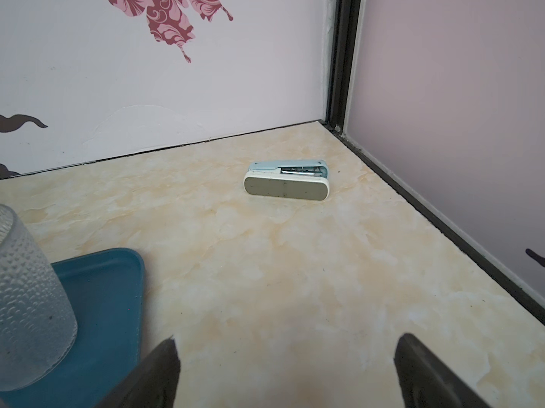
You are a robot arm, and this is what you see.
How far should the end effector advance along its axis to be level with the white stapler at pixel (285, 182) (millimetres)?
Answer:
232
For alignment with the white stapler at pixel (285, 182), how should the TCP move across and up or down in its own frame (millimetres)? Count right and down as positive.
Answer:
-6, 28
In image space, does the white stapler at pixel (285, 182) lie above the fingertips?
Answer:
yes
